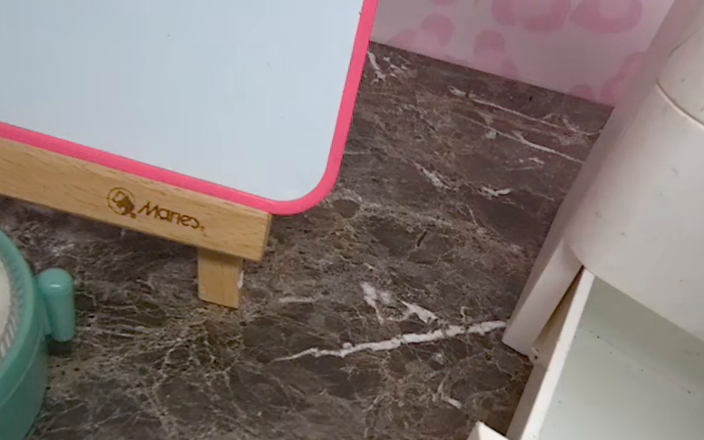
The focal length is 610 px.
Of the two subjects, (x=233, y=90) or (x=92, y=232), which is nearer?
(x=233, y=90)

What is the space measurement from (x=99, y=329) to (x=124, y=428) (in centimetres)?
4.9

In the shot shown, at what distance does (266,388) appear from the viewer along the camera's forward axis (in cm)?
27.3

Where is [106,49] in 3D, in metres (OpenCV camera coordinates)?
(-0.089, -0.057, 0.261)

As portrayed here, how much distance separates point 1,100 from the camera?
266 millimetres

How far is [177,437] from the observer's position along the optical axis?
24.8cm

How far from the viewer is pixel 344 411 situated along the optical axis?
27.2 centimetres

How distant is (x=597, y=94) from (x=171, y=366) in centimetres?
50.7

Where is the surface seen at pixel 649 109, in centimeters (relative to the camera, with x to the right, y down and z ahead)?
(11.7, -4.0, 23.3)

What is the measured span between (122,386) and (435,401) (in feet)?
0.45

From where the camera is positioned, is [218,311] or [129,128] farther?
[218,311]

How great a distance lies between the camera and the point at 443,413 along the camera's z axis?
282 mm

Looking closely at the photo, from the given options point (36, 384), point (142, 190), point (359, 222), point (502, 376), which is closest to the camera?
point (36, 384)

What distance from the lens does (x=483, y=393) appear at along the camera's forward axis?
0.974 feet

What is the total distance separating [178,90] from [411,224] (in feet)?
0.55

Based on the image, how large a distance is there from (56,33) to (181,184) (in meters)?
0.07

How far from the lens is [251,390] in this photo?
271 mm

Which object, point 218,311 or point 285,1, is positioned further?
point 218,311

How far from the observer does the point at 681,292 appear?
24.4cm

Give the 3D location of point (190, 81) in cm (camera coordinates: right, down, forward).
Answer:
(-6.0, -4.8, 26.2)

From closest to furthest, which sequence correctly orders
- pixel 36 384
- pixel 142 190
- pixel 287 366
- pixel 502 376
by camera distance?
1. pixel 36 384
2. pixel 142 190
3. pixel 287 366
4. pixel 502 376

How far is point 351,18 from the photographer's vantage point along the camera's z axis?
259 millimetres

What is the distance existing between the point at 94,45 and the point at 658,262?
0.777 ft
